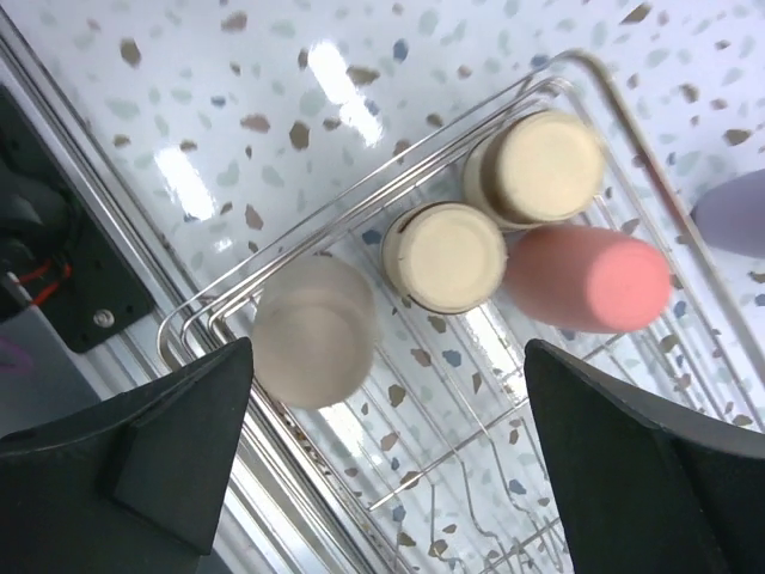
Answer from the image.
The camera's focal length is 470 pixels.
What's the remaining forward stroke to the pink cup, in cm? Just the number. Answer: 9.8
I need to center on the pink cup. Shift left or right? Answer: right
Estimate how much forward motion is left before the fingertips come level with the rack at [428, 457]. I need it in cm. Just the number. Answer: 7.0
